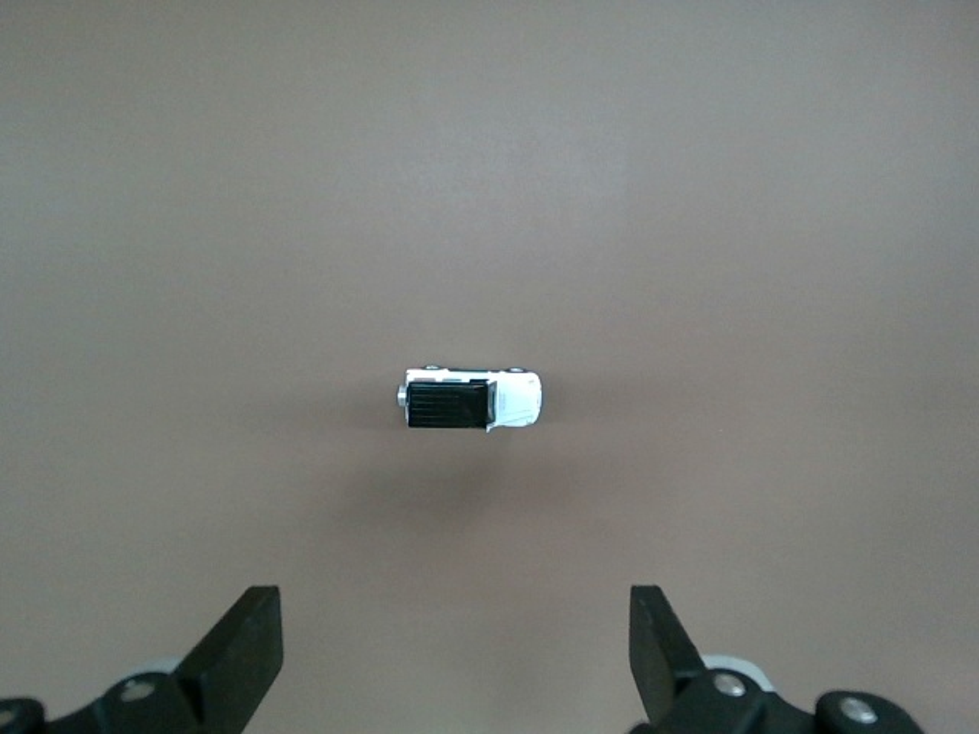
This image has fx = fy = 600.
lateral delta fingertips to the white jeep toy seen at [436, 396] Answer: It's 41 millimetres left.
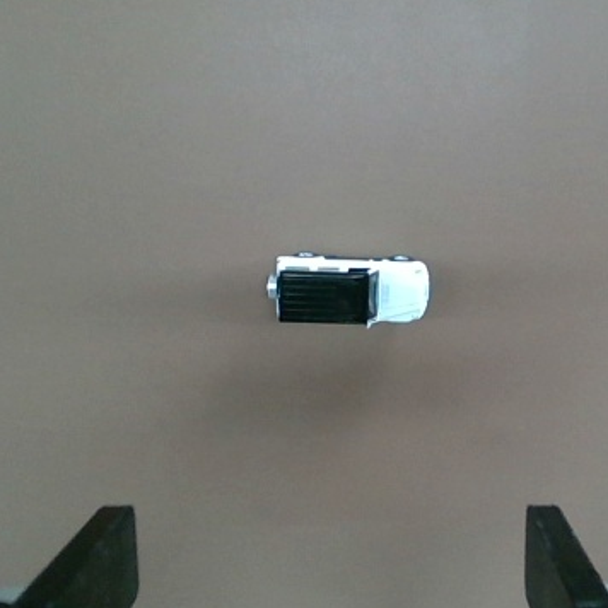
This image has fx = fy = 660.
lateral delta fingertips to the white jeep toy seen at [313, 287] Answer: It's 38 millimetres left.
